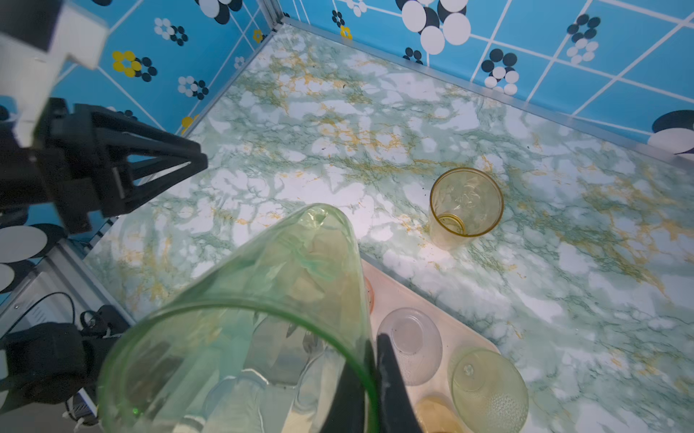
What distance is there between the surface at <394, 148> and the surface at <101, 324>? Measure in cm. Leave out the unit.
Answer: 61.0
What distance is there between the surface at <633, 93> and the surface at <176, 229>? Measure in cm. Leave out the unit.
Answer: 85.9
What distance is there between the surface at <618, 182> and the surface at <90, 307>? Measure in cm. Leave out the unit.
Answer: 97.2
How far does the surface at <90, 307> lie from the point of view of this shot? Measure in cm. Leave out the unit.
Answer: 46.3
In this picture, how far from the camera is the surface at <633, 93>? Measure in cm. Leave out the unit.
Answer: 39.4
Would you say the surface at <176, 229> lies more than 100 centimeters from where the camera is? (yes/no)
Answer: No.
Distance of the surface at <101, 324> from the lens? Measure in cm. Leave out the unit.
Answer: 43.0
